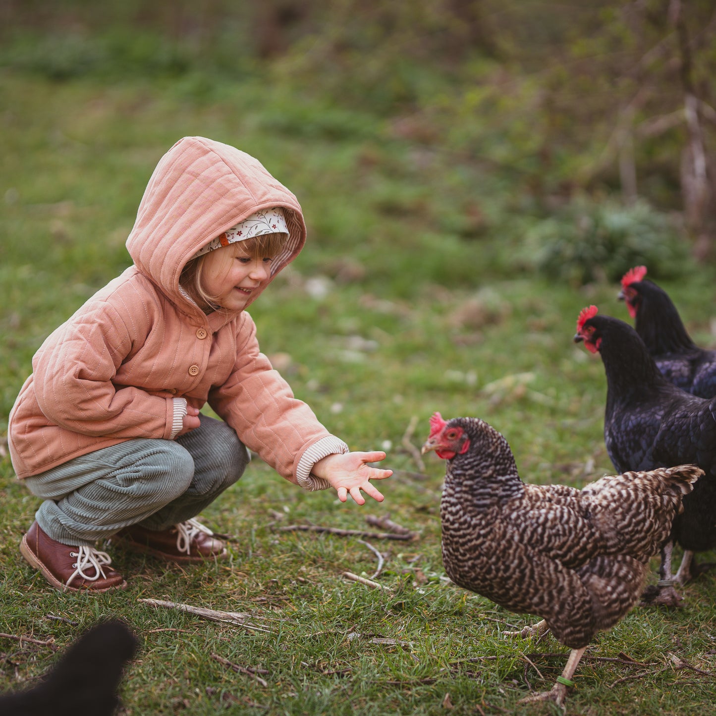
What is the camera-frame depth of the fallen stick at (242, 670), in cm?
230.9
